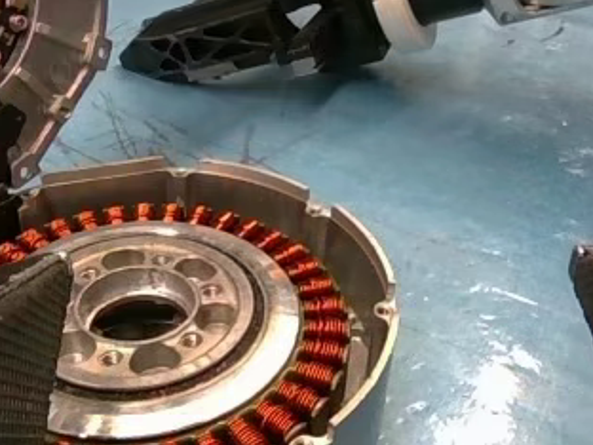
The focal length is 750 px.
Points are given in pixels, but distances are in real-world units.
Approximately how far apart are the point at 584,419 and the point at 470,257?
0.06 m

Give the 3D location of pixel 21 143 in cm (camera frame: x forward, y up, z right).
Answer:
(16.4, 1.7, -6.1)

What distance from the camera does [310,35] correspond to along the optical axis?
0.28m

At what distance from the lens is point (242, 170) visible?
0.558 feet

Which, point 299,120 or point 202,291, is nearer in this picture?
point 202,291

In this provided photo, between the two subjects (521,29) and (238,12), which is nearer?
(238,12)

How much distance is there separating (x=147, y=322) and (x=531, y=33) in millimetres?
287

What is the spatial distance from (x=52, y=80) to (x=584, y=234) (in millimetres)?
159

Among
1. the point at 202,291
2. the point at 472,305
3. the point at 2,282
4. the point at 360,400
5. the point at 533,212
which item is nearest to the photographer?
the point at 2,282

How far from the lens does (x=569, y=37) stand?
14.50 inches

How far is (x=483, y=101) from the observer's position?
30.2 cm

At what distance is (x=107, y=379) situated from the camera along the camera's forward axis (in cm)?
12.4

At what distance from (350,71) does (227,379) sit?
8.28 inches

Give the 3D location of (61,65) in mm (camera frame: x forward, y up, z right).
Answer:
(168, 36, -53)

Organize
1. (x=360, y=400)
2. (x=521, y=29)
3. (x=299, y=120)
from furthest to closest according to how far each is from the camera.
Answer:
(x=521, y=29), (x=299, y=120), (x=360, y=400)

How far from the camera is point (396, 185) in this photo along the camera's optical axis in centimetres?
24.5

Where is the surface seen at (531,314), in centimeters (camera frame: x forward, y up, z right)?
(19.7, -2.4, 6.1)

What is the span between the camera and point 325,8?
0.902ft

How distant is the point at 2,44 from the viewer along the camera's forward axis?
6.26 inches

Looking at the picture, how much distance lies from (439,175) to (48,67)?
0.14m

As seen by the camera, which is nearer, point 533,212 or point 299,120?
point 533,212

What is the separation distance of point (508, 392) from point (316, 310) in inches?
2.26

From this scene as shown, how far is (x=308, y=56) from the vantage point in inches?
10.91
